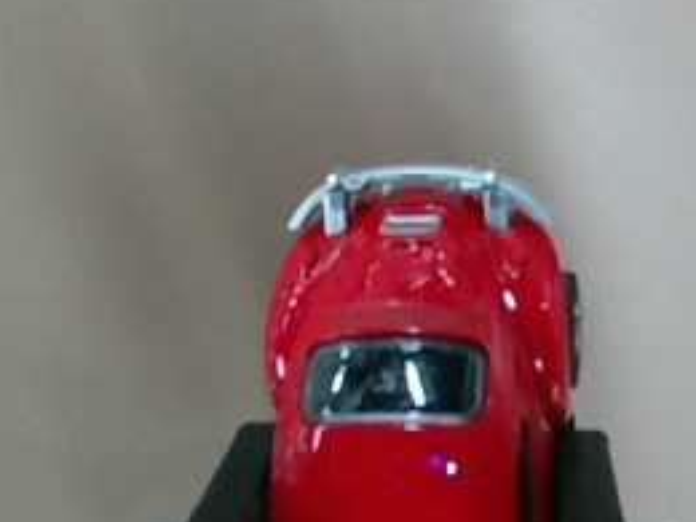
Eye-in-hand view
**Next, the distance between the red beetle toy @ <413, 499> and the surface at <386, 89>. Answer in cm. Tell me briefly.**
Best guess: 13.6 centimeters.

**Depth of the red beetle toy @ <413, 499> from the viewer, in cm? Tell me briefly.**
14.1 centimeters or so.

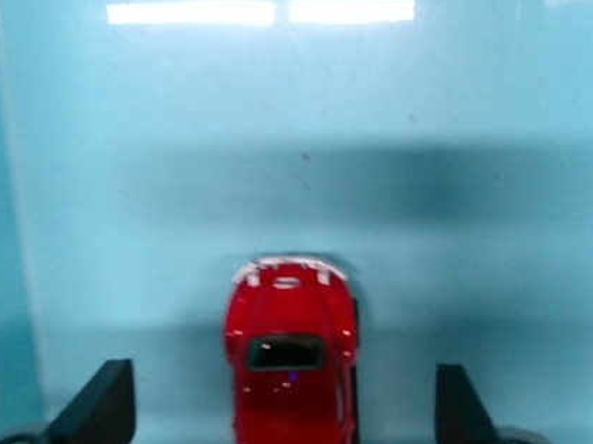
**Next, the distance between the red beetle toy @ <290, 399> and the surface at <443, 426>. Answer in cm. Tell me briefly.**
Best guess: 5.1 centimeters.

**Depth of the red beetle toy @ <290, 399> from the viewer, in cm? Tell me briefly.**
17.3 centimeters or so.

